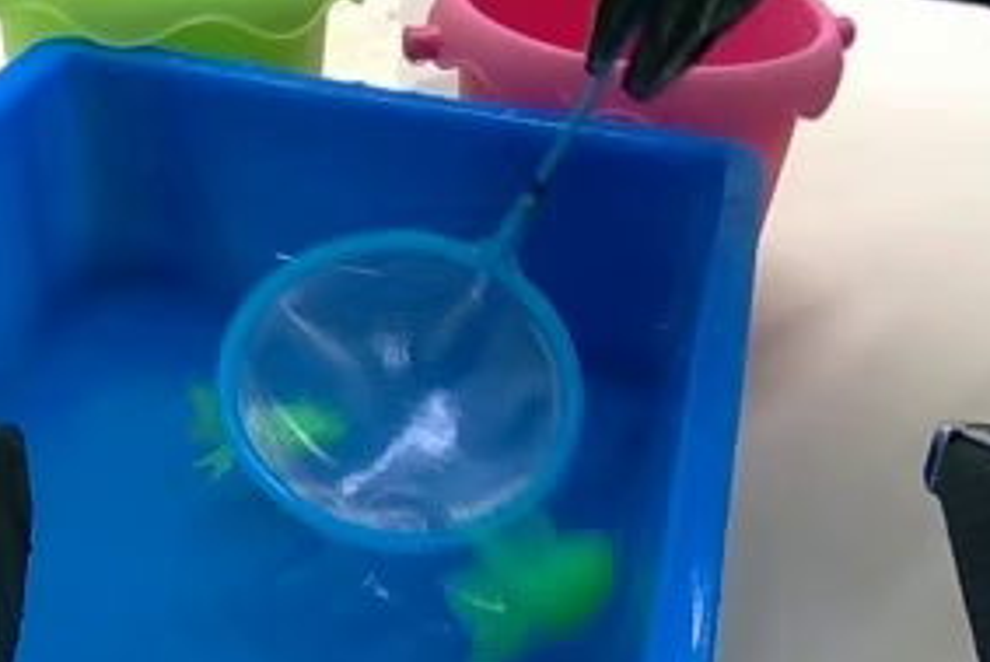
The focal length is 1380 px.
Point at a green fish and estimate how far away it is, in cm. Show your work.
Pixel: (540, 583)
Edges: (459, 618), (615, 555)
Apparent size = √((615 - 459)² + (618 - 555)²) = 168 px
Actual size ≈ 3.5 cm
Distance = focal length · actual size / apparent size = 1380 · 3.5 / 168 = 28.8 cm
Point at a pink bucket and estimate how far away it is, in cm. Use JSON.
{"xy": [757, 99], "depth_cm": 29.2}
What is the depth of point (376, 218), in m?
0.340
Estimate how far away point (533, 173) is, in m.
0.306
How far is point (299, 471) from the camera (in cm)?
27.9
